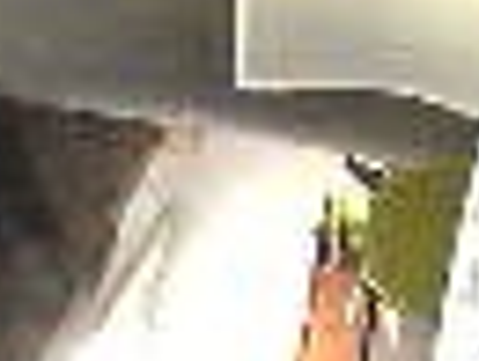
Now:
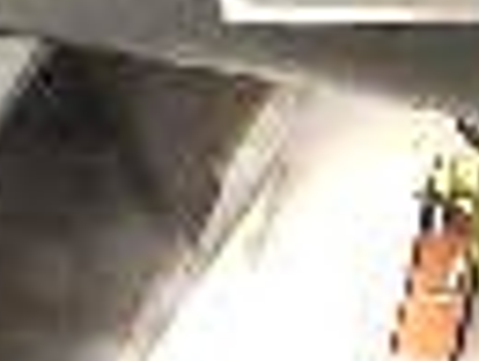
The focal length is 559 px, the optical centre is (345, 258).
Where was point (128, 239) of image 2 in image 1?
[30, 284]
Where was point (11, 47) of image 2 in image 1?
out of view
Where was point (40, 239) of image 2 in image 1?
out of view
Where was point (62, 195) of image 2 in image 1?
out of view
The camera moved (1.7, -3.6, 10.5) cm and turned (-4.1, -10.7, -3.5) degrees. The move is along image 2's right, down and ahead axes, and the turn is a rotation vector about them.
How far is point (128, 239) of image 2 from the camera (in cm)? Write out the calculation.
Match in image 1: (30, 284)
Lens distortion: too large to triangulate
Depth ≈ 263.4 cm
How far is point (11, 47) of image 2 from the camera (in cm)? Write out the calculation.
Match in image 1: out of view, so can't triangulate
Depth ≈ 179.7 cm
